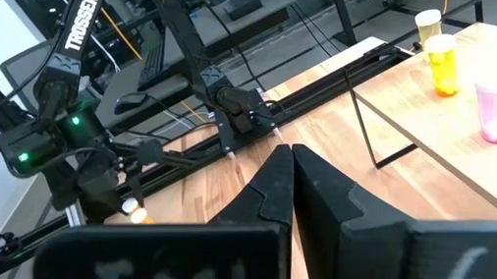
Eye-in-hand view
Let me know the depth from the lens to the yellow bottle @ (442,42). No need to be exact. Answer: 32 cm.
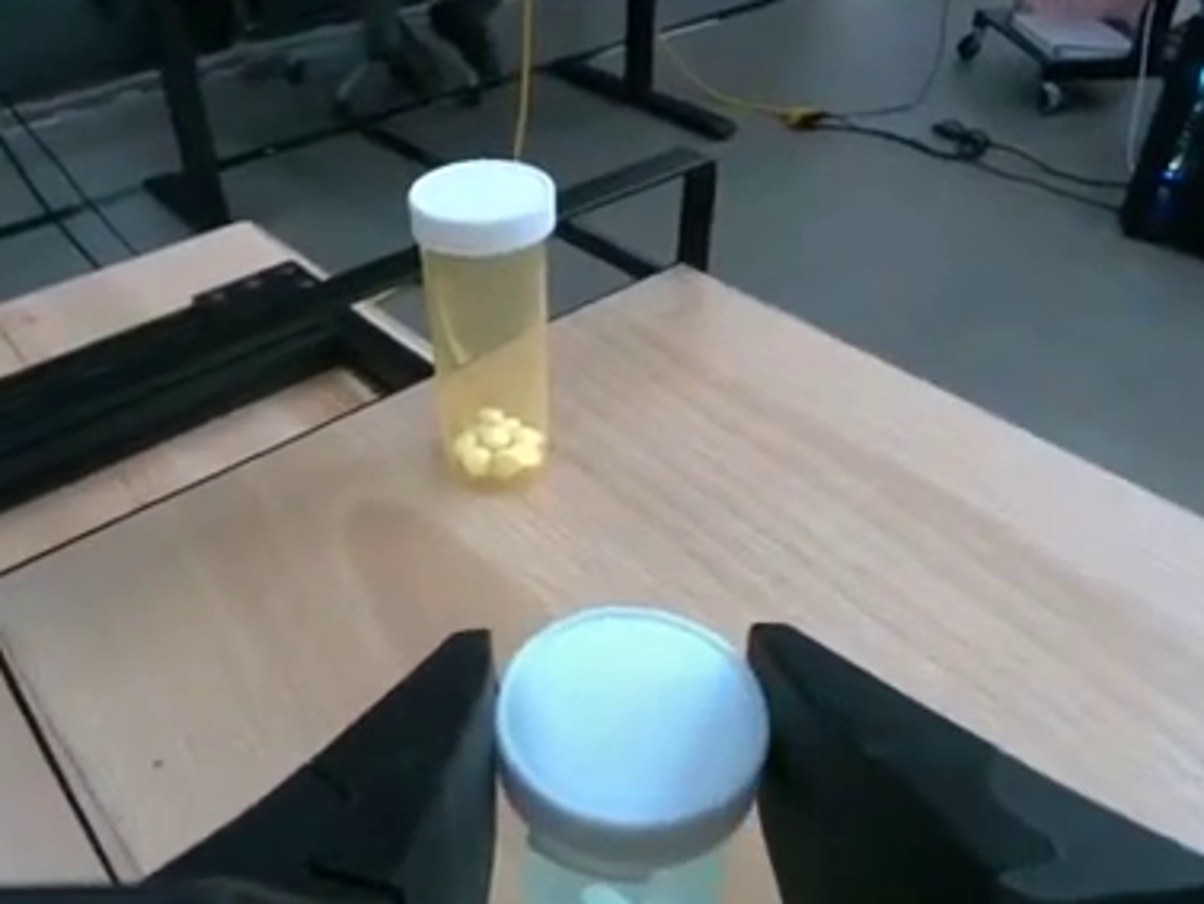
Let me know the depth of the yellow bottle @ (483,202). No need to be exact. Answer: 19 cm.
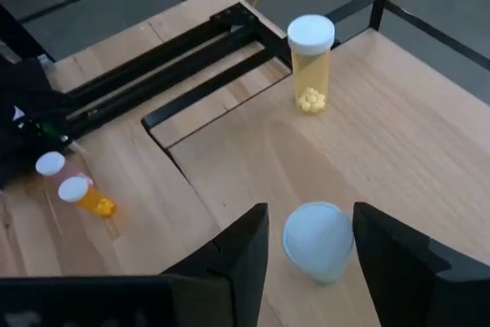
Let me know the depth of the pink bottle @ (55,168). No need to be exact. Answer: 32 cm.
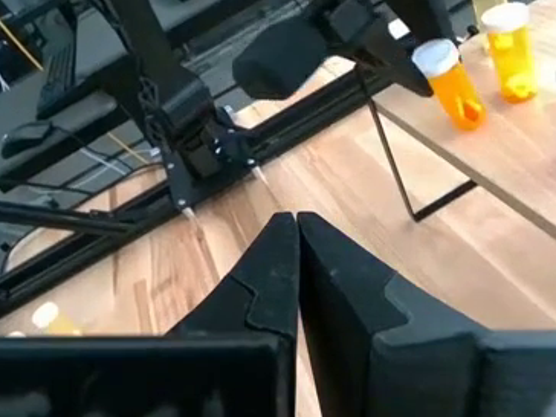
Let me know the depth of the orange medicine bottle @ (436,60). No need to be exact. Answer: 31 cm.
